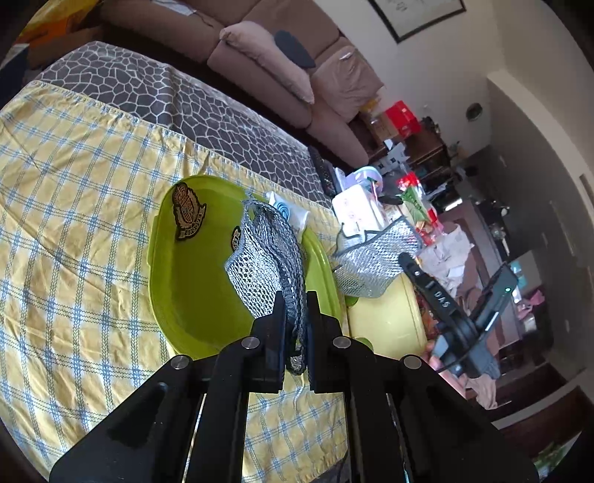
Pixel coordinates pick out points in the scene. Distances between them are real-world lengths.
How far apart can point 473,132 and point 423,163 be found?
139.0 cm

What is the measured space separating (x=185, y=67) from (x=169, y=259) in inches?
35.83

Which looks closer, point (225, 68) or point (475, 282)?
point (225, 68)

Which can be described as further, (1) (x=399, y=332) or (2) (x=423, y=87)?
(2) (x=423, y=87)

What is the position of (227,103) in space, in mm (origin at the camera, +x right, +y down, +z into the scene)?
(-161, -322, 457)

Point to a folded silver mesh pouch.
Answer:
(266, 260)

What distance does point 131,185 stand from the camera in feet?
0.703

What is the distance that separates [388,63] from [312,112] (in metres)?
1.213

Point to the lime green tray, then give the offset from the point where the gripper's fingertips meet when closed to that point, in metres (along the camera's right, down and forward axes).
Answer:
(178, 282), offset (-0.124, 0.011, 0.090)

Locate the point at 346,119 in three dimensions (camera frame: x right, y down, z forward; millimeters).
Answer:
(405, -944, 1600)

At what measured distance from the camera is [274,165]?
493 mm

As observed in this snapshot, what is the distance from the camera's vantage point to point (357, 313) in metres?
0.404

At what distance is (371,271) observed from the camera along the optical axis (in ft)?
1.047

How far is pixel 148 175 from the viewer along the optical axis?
23.8cm

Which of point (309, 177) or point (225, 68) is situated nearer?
point (309, 177)

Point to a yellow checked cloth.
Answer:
[74,208]

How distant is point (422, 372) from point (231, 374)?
62 mm

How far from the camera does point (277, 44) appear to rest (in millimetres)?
758

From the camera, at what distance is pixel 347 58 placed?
120.6 centimetres

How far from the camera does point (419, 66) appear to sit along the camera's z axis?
1511mm
